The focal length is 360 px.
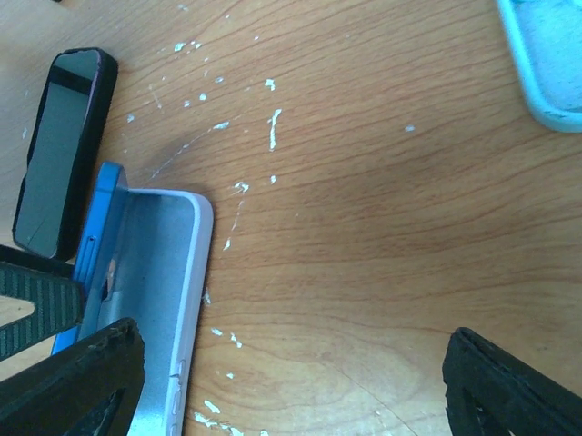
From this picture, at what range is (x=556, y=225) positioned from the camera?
0.111 m

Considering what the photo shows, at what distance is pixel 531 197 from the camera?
115mm

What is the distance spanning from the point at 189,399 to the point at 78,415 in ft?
0.398

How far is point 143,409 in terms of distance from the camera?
0.605 ft

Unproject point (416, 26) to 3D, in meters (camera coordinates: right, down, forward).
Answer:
(0.050, -0.076, 0.141)

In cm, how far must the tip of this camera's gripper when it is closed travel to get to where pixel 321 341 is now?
5.5

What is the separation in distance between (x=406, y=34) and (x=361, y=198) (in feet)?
0.225

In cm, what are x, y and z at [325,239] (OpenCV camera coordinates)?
(1.5, 1.0, 15.1)

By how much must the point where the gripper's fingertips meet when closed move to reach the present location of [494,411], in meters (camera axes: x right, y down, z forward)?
(0.041, 0.008, -0.023)

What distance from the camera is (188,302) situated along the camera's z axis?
173mm

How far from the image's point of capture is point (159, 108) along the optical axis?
0.712ft

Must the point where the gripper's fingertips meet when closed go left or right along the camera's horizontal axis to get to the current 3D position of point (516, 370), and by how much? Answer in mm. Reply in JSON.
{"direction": "right", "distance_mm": 43}

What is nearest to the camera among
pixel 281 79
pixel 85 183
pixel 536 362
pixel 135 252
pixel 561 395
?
pixel 561 395

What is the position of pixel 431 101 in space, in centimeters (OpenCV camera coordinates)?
(5.4, -4.4, 13.5)

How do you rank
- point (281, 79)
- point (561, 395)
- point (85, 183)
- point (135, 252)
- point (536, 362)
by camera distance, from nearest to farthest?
point (561, 395), point (536, 362), point (281, 79), point (135, 252), point (85, 183)

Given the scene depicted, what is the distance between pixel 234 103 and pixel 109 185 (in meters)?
0.075

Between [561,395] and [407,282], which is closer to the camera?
[561,395]

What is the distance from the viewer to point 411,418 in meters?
0.125

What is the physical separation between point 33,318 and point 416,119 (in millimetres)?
157

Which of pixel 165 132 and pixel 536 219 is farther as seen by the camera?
pixel 165 132

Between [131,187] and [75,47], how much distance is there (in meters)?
0.147

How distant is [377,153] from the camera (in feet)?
0.470

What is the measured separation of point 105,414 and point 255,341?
87 mm

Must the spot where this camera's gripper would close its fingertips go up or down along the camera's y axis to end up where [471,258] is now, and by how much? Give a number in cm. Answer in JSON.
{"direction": "up", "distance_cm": 1.8}

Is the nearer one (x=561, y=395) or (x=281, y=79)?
(x=561, y=395)

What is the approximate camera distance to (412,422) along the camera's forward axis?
0.125 meters

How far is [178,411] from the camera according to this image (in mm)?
171
